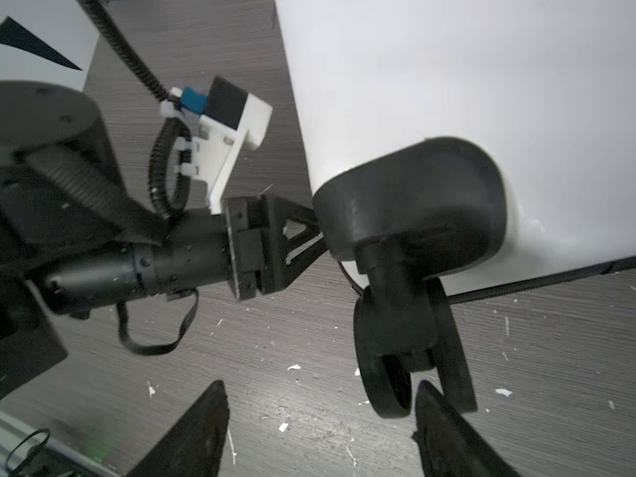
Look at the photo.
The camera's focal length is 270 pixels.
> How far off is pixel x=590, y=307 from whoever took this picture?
Close to 23.8 centimeters.
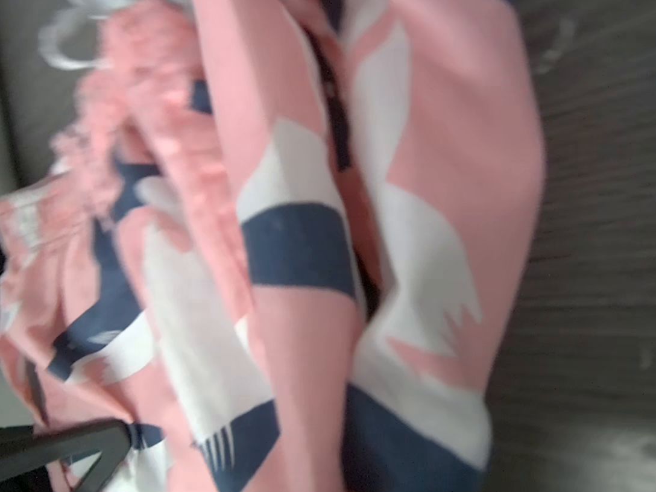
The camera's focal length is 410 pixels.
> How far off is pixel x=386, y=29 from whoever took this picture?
Close to 8.2 centimeters.
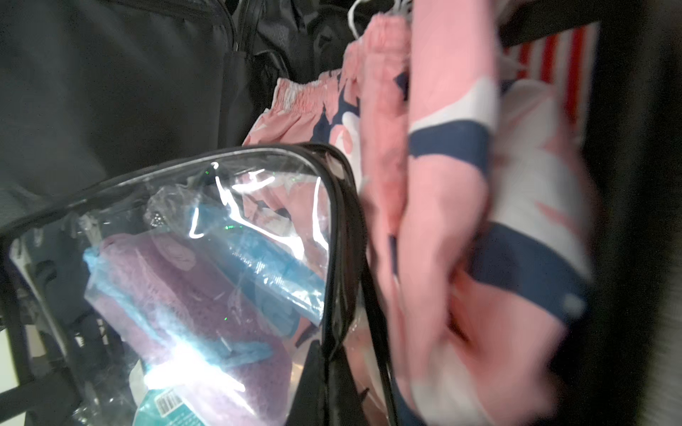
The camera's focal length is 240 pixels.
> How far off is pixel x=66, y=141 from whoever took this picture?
Close to 25.6 centimeters.
